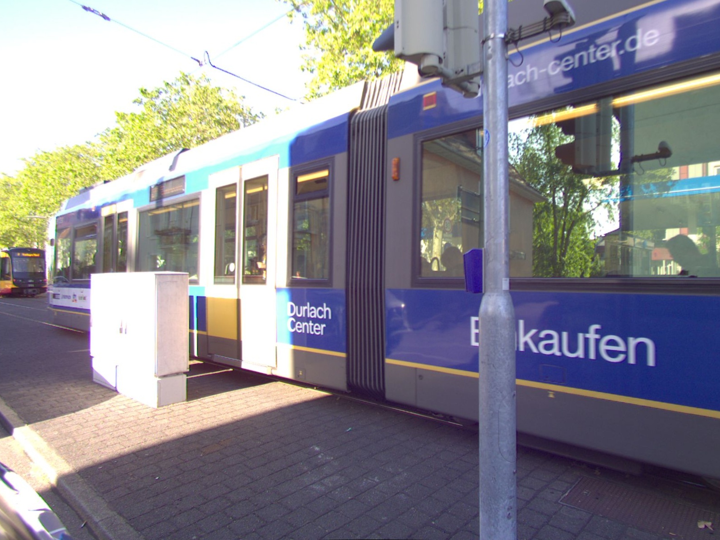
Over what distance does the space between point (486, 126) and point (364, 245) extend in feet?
7.17

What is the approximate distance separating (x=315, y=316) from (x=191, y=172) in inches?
128

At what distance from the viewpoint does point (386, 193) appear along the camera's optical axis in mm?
4004

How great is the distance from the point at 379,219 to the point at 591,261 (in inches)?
72.5

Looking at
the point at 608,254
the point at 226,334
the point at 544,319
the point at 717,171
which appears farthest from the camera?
the point at 226,334

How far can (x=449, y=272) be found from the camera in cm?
396

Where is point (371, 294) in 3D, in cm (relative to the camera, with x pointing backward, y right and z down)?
(-401, 11, 22)

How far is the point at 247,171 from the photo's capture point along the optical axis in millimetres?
5405

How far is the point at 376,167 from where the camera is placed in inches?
159

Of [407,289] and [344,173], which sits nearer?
[407,289]

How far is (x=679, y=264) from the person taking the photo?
8.32 ft

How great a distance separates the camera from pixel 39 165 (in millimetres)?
52524

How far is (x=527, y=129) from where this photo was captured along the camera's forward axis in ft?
6.23

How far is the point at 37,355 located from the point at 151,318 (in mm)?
5246

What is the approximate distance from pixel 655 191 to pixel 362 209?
2321mm

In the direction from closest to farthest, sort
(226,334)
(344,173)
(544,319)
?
(544,319) → (344,173) → (226,334)

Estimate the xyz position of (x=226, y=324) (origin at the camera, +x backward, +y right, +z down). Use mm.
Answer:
(-5723, -1683, 668)

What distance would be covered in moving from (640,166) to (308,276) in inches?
119

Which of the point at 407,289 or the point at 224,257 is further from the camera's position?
the point at 224,257

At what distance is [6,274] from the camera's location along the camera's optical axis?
104ft

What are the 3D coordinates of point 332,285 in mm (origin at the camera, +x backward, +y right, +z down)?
(-4437, -272, 143)

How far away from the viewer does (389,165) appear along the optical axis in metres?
4.07

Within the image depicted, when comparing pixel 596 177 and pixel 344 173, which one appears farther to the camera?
pixel 344 173
